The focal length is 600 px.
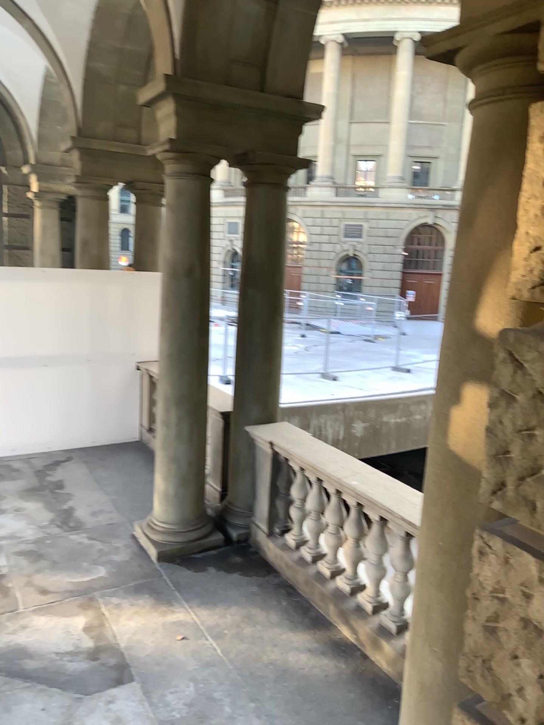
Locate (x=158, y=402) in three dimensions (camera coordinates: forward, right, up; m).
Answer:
(4.68, -0.87, -0.37)

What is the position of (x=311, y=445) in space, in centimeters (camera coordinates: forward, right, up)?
(441, 30, -66)

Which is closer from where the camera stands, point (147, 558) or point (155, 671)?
point (155, 671)

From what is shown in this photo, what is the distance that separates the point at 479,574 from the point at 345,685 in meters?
2.25

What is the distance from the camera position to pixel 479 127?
1950 mm

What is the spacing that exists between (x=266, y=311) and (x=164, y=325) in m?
0.84

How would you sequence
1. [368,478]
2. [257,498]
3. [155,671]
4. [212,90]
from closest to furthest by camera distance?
[155,671], [368,478], [212,90], [257,498]

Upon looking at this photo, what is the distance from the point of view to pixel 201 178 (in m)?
4.42

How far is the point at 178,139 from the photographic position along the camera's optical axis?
4.28 metres

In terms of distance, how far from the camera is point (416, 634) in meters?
2.25

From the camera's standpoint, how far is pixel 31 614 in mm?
3865

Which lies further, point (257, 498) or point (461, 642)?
point (257, 498)

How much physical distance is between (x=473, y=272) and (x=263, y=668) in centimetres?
268

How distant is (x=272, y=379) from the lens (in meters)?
4.97

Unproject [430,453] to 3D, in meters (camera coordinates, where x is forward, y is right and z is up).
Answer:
(2.15, 0.57, -0.35)

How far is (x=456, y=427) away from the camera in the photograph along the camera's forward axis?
2.04 m

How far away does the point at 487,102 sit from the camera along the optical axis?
1.92 m

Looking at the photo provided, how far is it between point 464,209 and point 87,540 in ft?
13.2

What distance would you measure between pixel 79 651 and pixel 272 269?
9.75 feet

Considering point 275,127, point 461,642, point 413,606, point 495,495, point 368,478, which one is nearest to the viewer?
point 495,495

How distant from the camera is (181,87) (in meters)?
4.17

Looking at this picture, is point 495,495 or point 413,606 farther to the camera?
point 413,606

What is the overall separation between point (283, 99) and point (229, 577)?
359 centimetres
